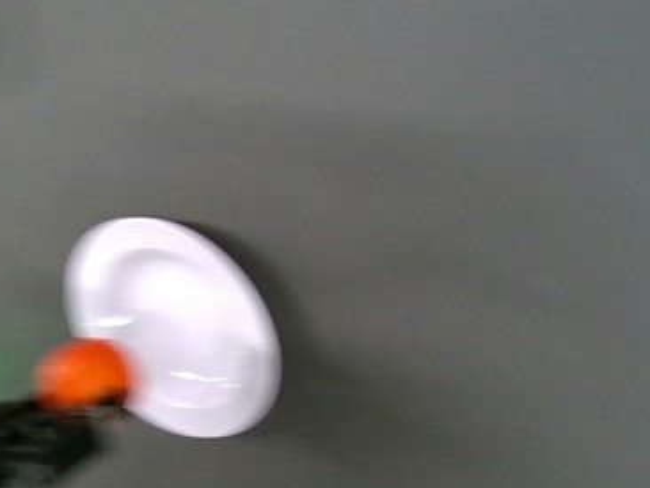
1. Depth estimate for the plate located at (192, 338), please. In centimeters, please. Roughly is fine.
Roughly 62 cm.
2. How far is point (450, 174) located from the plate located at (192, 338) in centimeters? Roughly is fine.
Around 28 cm.
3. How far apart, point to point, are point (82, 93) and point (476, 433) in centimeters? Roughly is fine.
Best guess: 44 cm.
